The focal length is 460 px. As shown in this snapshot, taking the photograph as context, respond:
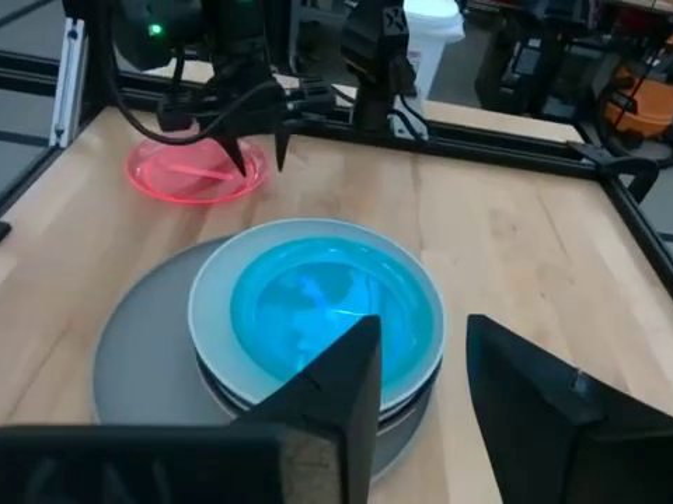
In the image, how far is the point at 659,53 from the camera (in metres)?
2.429

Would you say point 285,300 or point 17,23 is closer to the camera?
point 285,300

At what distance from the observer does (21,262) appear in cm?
41.4

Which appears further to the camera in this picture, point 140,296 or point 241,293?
point 140,296

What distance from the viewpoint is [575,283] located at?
0.481m

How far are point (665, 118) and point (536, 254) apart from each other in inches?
109.86

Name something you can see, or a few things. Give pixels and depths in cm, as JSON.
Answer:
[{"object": "red plate", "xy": [196, 170], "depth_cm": 54.1}, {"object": "cyan plate", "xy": [331, 300], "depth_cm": 37.4}]

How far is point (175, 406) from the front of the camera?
1.070 ft

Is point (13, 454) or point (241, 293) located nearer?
point (13, 454)

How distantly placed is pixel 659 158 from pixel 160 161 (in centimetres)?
297.4

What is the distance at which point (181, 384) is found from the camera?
339 millimetres

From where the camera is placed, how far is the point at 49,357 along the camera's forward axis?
0.352 metres

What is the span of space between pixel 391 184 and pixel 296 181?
120 mm

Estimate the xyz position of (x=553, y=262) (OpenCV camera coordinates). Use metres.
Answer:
(0.250, 0.012, 0.502)

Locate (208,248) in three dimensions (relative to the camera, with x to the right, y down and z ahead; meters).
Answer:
(-0.119, -0.003, 0.437)

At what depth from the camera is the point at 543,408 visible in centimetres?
6.4

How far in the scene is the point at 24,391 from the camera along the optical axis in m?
0.331

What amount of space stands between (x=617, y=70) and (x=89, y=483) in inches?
127.54
